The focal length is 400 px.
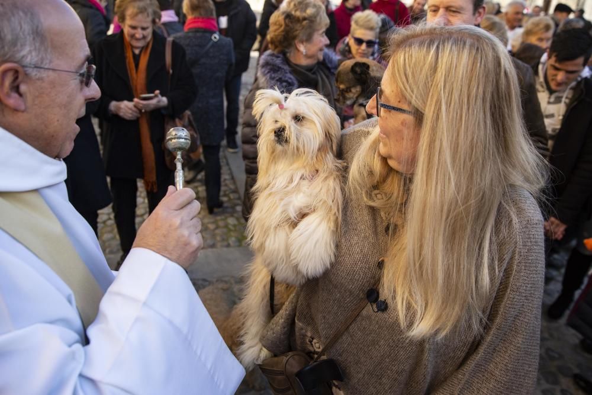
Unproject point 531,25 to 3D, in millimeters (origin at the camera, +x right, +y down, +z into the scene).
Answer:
(2905, -2121, 4961)

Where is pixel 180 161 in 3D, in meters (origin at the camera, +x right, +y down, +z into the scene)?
(-0.42, -0.13, 1.45)

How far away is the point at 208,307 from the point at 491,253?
1921 millimetres

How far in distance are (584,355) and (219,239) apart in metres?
3.40

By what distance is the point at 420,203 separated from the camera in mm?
1349

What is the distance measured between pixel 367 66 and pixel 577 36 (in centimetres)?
178

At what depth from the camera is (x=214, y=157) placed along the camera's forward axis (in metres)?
4.70

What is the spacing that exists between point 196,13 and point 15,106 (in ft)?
12.1

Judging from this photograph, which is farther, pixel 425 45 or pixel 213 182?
pixel 213 182

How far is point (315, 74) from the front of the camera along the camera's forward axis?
10.3 feet

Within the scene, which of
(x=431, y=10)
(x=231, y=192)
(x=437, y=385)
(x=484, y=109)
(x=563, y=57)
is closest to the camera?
(x=484, y=109)

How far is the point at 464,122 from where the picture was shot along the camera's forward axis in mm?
1256

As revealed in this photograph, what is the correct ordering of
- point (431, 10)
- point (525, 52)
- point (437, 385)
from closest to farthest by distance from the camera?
1. point (437, 385)
2. point (431, 10)
3. point (525, 52)

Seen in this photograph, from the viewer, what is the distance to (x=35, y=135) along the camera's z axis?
108cm

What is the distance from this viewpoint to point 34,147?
3.53 ft

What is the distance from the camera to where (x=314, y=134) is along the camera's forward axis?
1.77m

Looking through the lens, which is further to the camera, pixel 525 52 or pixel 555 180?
pixel 525 52

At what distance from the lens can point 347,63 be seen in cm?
298

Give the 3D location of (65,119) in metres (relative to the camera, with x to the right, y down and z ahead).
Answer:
(-0.65, -0.22, 1.14)

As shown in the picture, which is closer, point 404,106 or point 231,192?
point 404,106

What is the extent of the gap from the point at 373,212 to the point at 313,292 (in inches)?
17.4

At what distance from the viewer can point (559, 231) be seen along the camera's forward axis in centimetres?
322

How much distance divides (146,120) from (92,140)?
1.79ft
